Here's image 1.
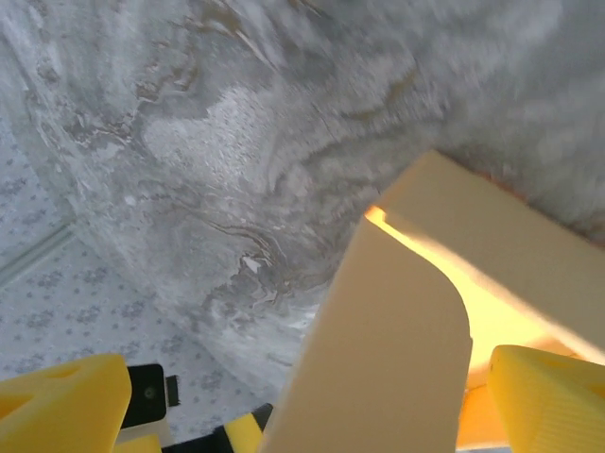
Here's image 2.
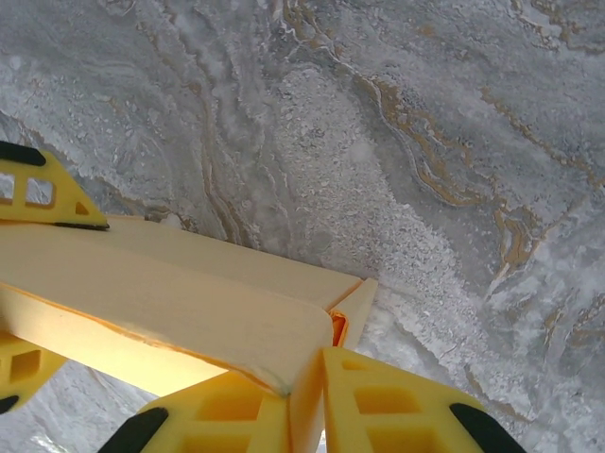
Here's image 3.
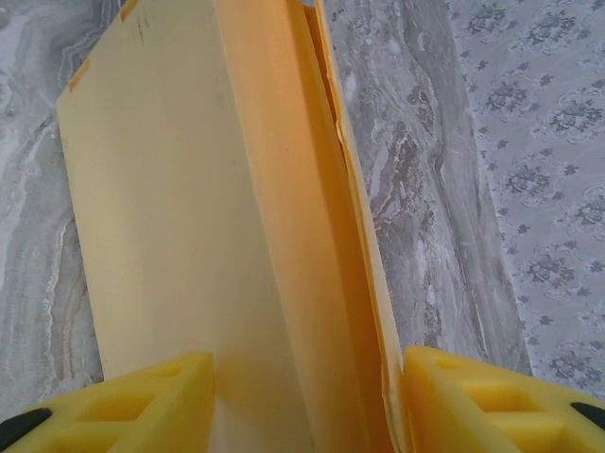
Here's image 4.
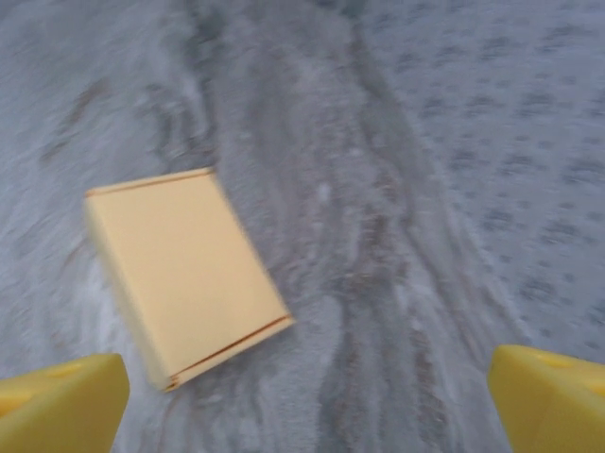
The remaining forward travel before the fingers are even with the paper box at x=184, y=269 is 6.3 in.
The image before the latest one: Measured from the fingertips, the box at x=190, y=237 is 1.8 in away.
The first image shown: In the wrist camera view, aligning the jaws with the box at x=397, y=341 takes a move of 0.9 in right and 0.2 in up.
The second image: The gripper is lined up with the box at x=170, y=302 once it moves 1.5 in left and 0.4 in up.
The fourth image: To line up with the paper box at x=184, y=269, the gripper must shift left.
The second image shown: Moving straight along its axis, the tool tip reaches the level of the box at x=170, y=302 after 0.5 in.
